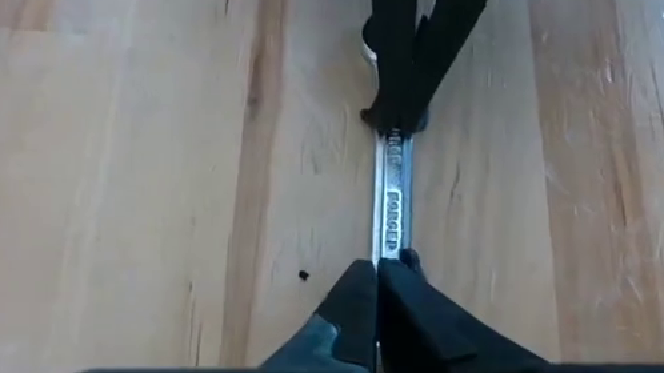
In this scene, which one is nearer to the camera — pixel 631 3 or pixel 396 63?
pixel 396 63

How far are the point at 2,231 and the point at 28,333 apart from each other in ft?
0.081

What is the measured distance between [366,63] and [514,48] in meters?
0.041

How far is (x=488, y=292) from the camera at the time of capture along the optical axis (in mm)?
101

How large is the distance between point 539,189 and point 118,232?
10.4 centimetres

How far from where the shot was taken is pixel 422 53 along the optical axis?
98 millimetres

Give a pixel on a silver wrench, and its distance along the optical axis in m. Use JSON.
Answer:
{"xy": [391, 201], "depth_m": 0.106}

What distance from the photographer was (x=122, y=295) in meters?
0.097

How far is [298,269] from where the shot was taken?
0.101 meters

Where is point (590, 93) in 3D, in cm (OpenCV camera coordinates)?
(7.0, -2.5, 11.6)

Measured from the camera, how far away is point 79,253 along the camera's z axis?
99 millimetres

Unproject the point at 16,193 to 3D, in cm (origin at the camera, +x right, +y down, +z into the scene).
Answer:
(-7.5, 0.2, 10.2)

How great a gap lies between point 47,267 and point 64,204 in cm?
1.5

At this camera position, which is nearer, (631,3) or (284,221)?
(284,221)

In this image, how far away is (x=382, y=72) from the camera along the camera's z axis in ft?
0.340

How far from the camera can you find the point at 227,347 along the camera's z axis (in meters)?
0.096

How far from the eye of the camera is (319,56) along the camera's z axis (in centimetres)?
11.5
